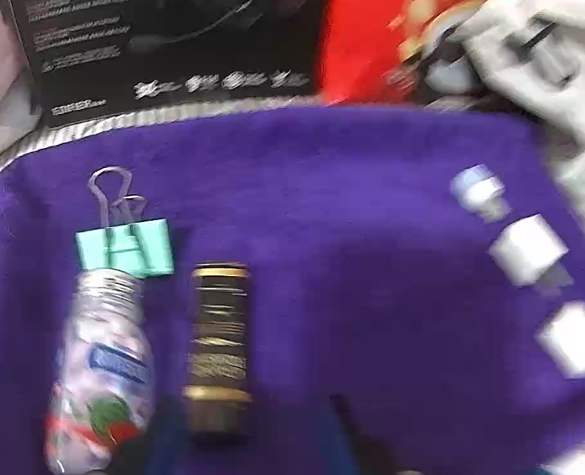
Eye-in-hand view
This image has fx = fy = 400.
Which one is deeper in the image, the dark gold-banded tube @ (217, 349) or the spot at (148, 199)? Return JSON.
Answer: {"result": "spot at (148, 199)"}
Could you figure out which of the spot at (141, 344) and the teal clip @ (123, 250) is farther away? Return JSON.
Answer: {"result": "teal clip @ (123, 250)"}
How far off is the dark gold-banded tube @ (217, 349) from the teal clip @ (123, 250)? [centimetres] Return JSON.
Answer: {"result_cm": 6.5}
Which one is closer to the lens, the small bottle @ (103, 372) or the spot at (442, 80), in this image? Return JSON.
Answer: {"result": "small bottle @ (103, 372)"}
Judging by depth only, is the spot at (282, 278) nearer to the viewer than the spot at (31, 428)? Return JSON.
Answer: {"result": false}
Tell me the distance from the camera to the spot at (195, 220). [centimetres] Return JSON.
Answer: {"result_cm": 20.2}
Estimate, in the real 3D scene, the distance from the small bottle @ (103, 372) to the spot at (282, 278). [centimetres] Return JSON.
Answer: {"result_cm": 9.4}
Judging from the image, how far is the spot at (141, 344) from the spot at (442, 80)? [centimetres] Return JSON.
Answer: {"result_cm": 28.9}
